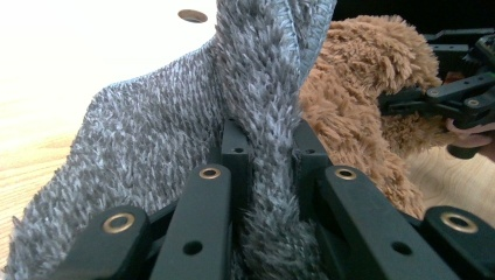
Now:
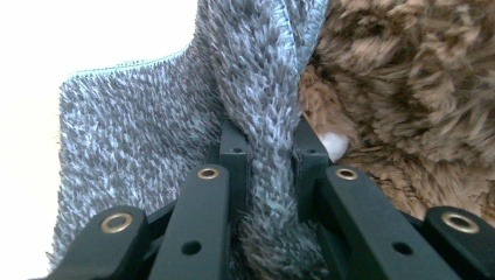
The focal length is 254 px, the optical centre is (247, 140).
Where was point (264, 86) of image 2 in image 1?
moved
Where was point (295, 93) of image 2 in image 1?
moved
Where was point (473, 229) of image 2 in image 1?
on the gripper
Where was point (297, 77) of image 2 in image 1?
moved
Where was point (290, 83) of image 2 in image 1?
moved
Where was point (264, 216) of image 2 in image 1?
moved
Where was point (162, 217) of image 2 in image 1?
on the gripper
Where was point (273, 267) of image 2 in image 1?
moved
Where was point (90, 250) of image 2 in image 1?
on the gripper
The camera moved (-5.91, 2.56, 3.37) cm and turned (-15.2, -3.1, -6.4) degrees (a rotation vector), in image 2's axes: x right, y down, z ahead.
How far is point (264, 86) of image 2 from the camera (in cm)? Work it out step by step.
Same point in image 1: it moved, so can't triangulate
Depth by eye: about 9.3 cm
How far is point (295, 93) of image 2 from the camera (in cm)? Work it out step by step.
Same point in image 1: it moved, so can't triangulate
Depth by eye: about 9.5 cm
